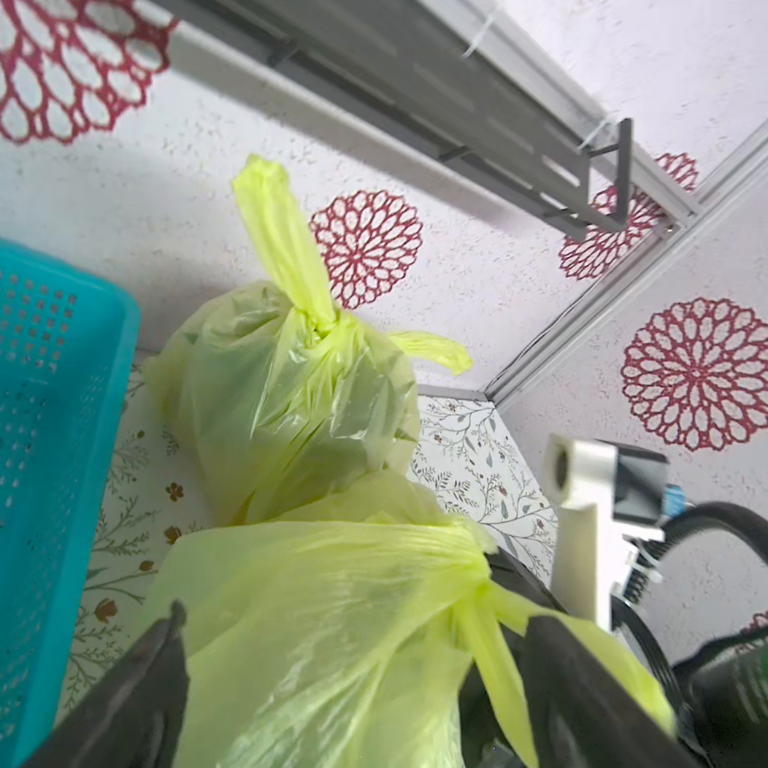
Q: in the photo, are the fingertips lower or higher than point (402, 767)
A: Higher
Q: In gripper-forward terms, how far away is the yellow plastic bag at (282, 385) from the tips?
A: 20.8 cm
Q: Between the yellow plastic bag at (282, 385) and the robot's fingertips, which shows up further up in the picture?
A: The yellow plastic bag at (282, 385)
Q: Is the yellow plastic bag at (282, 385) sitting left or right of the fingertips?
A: Left
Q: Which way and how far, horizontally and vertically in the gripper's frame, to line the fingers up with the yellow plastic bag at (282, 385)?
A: Left 5.4 cm and down 6.2 cm
